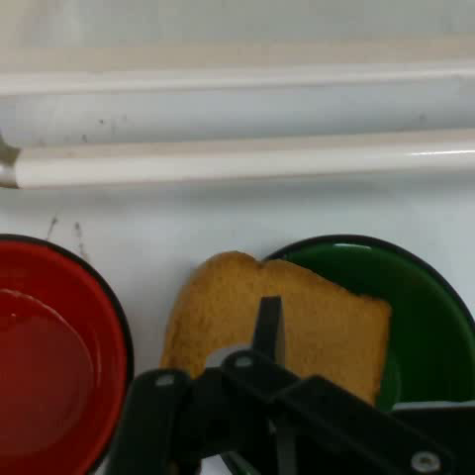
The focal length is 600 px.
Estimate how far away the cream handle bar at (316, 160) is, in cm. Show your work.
True span ~ 1.7 cm
Endpoints: (316, 137), (317, 174)
Span in pixels = sqrt((317 - 316)**2 + (174 - 137)**2) = 37 px
Distance from the camera = focal length * true span / span in pixels = 600 * 1.7 / 37 = 27.6 cm
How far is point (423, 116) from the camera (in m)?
0.419
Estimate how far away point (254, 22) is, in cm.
42.0
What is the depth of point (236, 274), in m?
0.300
